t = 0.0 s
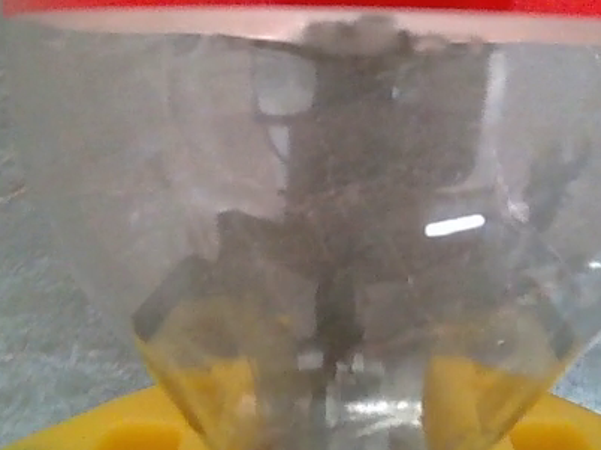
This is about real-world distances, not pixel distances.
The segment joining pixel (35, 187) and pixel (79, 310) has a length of 2 cm.
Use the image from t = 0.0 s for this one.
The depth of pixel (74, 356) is 11 cm.
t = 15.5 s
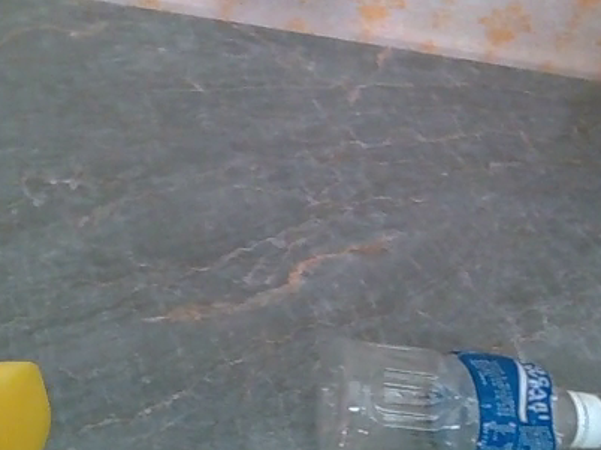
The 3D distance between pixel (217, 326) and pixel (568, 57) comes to 50 cm.
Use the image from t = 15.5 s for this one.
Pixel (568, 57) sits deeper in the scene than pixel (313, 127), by 14 cm.
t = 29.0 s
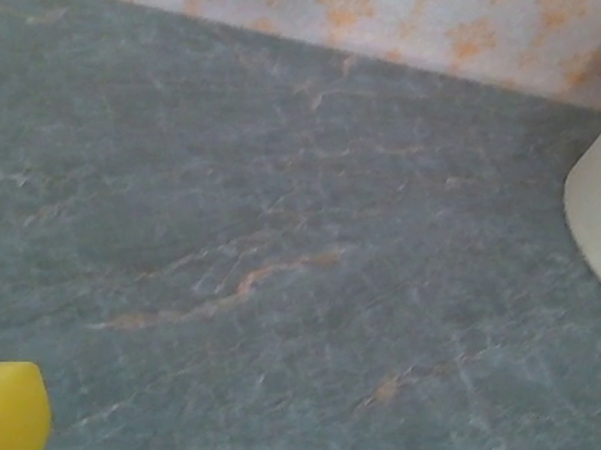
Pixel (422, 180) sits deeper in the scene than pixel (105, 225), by 11 cm.
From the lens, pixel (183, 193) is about 42 cm away.
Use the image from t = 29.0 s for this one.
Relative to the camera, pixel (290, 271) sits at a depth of 41 cm.
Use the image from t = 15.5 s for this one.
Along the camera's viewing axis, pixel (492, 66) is 60 cm out.
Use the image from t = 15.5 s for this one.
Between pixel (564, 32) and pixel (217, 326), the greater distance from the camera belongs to pixel (564, 32).
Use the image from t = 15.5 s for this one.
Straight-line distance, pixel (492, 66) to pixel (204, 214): 36 cm.
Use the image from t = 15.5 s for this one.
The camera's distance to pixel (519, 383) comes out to 31 cm.
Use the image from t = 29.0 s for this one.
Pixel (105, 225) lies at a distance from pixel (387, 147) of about 25 cm.
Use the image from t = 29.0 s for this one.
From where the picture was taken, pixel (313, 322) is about 40 cm away.
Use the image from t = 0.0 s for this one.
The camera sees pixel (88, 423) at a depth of 7 cm.
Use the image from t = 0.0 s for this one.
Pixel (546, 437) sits 7 cm from the camera.
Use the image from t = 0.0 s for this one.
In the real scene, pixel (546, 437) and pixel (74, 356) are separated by 8 cm, point to point.
